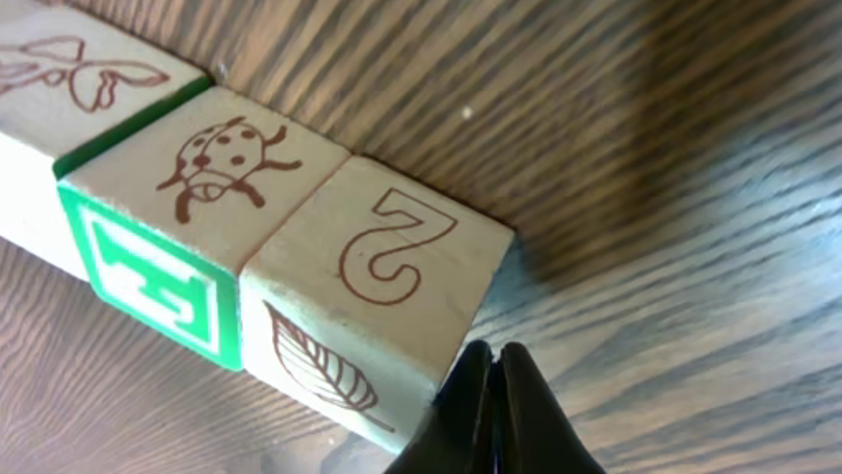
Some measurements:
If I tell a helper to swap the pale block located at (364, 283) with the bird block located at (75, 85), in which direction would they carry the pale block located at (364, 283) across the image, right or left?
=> Left
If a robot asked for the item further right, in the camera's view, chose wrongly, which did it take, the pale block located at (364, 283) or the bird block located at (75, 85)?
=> The bird block
